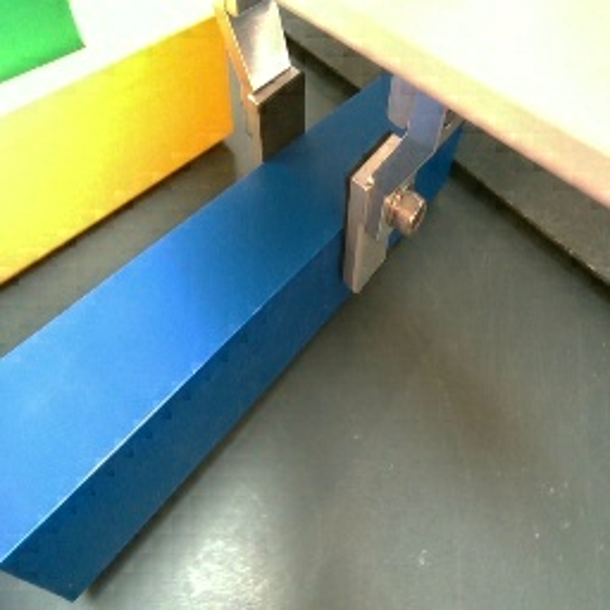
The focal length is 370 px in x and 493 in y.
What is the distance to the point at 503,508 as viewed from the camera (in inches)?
5.04

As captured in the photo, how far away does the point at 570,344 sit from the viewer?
0.527ft

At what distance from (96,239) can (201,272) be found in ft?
0.320

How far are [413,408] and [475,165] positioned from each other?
4.30 inches

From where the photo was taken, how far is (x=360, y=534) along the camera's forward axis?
122mm

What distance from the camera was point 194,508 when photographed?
0.124 m

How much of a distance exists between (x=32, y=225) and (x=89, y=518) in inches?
4.51

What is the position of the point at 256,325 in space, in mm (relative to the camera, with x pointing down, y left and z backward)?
(4, 12, -104)

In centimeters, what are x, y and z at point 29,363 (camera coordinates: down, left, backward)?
(1.1, 6.7, -9.2)

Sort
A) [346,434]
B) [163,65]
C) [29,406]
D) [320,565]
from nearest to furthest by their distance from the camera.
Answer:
1. [29,406]
2. [320,565]
3. [346,434]
4. [163,65]

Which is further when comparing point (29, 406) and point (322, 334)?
point (322, 334)

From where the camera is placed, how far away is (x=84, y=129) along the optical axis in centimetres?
15.3

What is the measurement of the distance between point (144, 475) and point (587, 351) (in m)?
0.178

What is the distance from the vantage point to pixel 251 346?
108 millimetres

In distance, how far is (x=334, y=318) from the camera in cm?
16.1

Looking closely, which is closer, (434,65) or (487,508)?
(434,65)

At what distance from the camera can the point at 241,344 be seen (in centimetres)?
10.3

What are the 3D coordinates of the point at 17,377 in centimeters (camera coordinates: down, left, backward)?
(1.3, 6.9, -9.0)

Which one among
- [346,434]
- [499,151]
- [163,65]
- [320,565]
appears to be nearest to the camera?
[320,565]

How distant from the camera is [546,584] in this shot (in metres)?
0.118

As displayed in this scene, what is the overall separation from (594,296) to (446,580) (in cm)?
12.8

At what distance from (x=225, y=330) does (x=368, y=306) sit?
3.29 inches

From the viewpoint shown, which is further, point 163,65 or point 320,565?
point 163,65
